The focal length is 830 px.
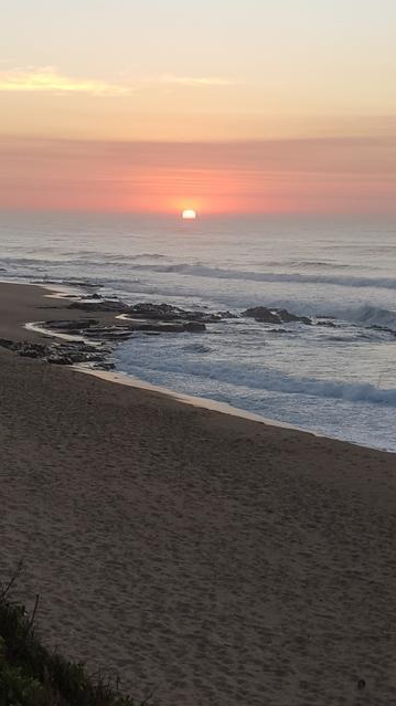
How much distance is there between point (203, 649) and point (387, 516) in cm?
518

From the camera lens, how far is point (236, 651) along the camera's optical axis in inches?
307

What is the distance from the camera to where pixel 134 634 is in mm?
7865

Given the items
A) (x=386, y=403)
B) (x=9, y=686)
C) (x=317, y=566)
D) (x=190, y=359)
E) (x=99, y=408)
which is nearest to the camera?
(x=9, y=686)

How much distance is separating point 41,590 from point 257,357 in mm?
20232

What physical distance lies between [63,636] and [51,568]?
1.65 m

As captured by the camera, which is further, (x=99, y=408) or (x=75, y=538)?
(x=99, y=408)

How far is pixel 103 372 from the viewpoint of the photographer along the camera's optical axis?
956 inches

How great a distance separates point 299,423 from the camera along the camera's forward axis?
18913mm

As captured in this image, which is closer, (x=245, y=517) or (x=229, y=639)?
(x=229, y=639)

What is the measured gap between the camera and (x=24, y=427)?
52.2 ft

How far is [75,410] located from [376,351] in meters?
16.3

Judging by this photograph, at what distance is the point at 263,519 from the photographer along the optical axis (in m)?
11.6

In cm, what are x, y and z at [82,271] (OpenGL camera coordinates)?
(-990, 697, -7080)

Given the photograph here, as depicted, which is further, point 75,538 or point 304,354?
point 304,354

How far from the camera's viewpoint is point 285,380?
78.7ft

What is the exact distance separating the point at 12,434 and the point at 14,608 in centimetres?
909

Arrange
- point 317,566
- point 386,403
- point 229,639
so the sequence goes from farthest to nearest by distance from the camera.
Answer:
point 386,403 > point 317,566 > point 229,639

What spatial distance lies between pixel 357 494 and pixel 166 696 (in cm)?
696

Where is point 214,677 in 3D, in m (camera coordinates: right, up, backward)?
(0.14, -2.84, -7.26)

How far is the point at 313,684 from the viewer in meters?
7.36

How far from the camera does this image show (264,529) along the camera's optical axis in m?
11.2

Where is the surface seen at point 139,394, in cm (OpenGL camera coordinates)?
(-142, -102, -2012)
